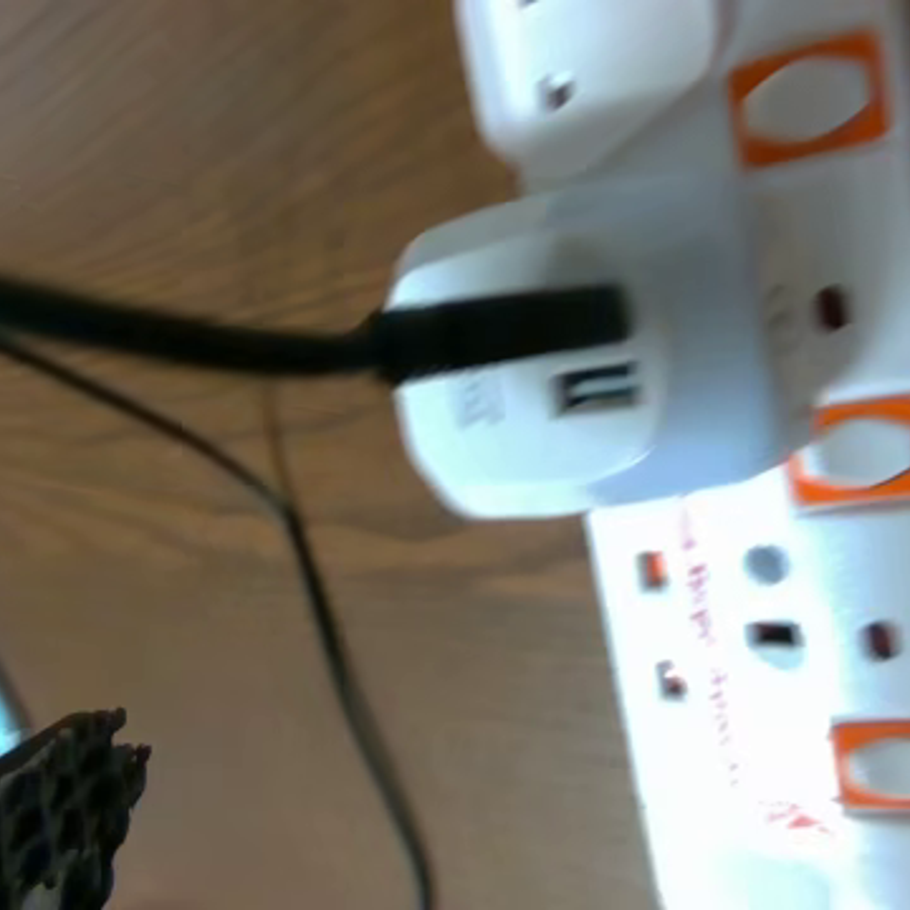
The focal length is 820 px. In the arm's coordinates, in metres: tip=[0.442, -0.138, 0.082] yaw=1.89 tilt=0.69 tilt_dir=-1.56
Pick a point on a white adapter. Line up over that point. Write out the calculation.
White adapter: at (661, 415)
Where the gripper would land: (725, 584)
Gap right in the image ≈ 0.003 m
Gap up in the image ≈ 0.036 m
Image right, in the arm's axes = (cos(yaw), sin(yaw)) = (cos(1.89), sin(1.89)) = (-0.314, 0.949)
Image up, in the arm's axes = (-sin(yaw), cos(yaw)) = (-0.949, -0.314)
Move = gap right × image right + gap up × image up = 0.003 × (-0.314, 0.949) + 0.036 × (-0.949, -0.314) = (-0.035, -0.008) m
Goal = tip + move = (0.442, -0.138) + (-0.035, -0.008) = (0.407, -0.146) m
Length of the move = √((-0.035)² + (-0.008)²) = 0.036 m
Lined up before the move (within 0.02 m)? 0.036 ≥ 0.02, so no
